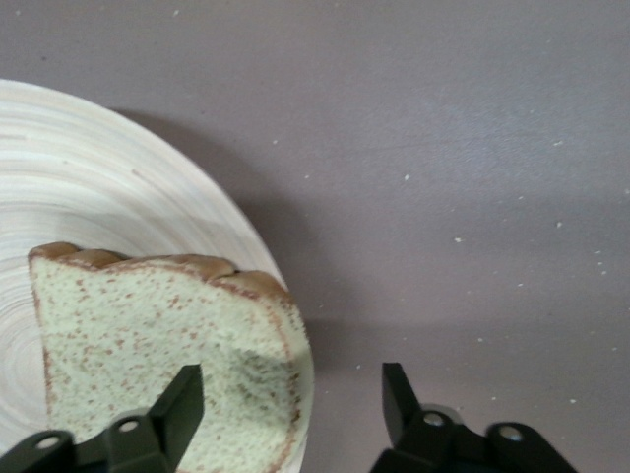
Which one's closer to my fingers, the plate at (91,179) or the bread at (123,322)?
(1) the plate (2) the bread
2
